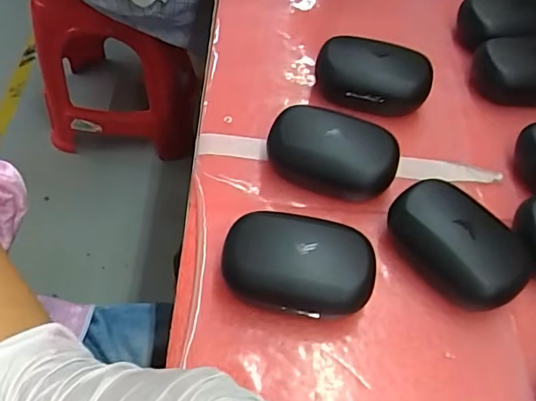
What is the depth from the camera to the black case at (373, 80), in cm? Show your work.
Opposite edges: (315, 64), (431, 87)
Real size across the view ≈ 9.1 cm
Apparent size = √((431 − 315)² + (87 − 64)²) = 118 px
Focal length ≈ 530 px
Distance from the camera = focal length × real size ÷ apparent size = 530 × 9.1 ÷ 118 = 40.9 cm
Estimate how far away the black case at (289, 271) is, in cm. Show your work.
Opposite edges: (223, 247), (375, 280)
Real size across the view ≈ 9.0 cm
Apparent size = √((375 − 223)² + (280 − 247)²) = 156 px
Distance from the camera = focal length × real size ÷ apparent size = 530 × 9.0 ÷ 156 = 30.6 cm
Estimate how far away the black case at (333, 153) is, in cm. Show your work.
Opposite edges: (269, 132), (396, 175)
Real size across the view ≈ 9.0 cm
Apparent size = √((396 − 269)² + (175 − 132)²) = 134 px
Distance from the camera = focal length × real size ÷ apparent size = 530 × 9.0 ÷ 134 = 35.6 cm
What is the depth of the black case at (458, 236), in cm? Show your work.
Opposite edges: (398, 195), (518, 294)
Real size across the view ≈ 9.4 cm
Apparent size = √((518 − 398)² + (294 − 195)²) = 156 px
Distance from the camera = focal length × real size ÷ apparent size = 530 × 9.4 ÷ 156 = 31.9 cm
